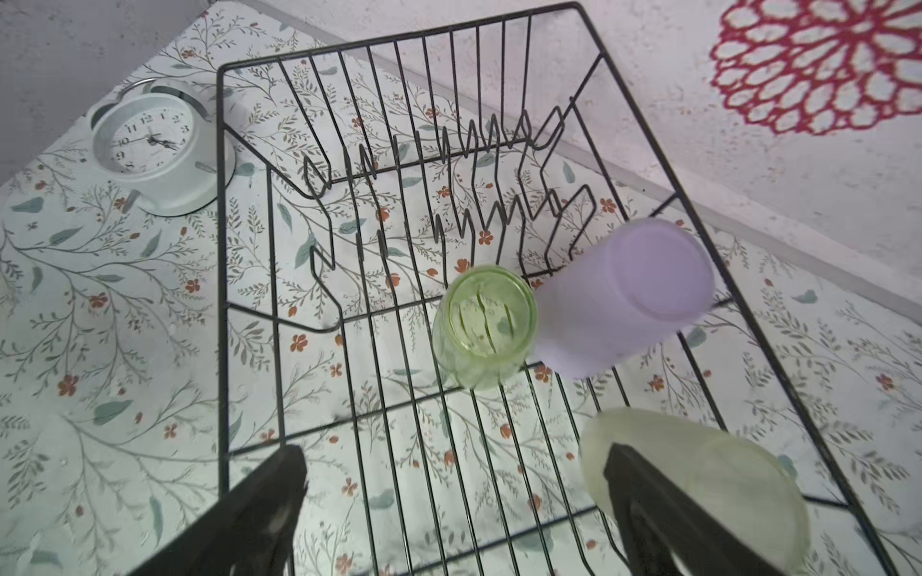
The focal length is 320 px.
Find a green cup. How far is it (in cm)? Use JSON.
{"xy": [484, 329], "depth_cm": 20.2}
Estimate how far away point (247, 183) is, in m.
0.370
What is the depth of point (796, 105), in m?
0.283
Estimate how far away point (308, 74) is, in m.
0.426
